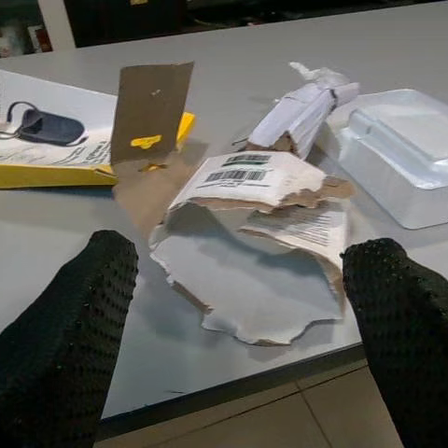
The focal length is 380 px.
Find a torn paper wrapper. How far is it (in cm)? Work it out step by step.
Location: (241, 242)
Edge pixels: (241, 340), (255, 153)
Span in the image = √((255 - 241)² + (340 - 153)²) = 188 px
True span ≈ 9.8 cm
Distance from the camera = focal length × true span / span in the image = 380 × 9.8 / 188 = 19.8 cm
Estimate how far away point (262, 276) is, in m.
0.193
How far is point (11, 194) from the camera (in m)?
0.287
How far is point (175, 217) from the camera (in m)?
0.190
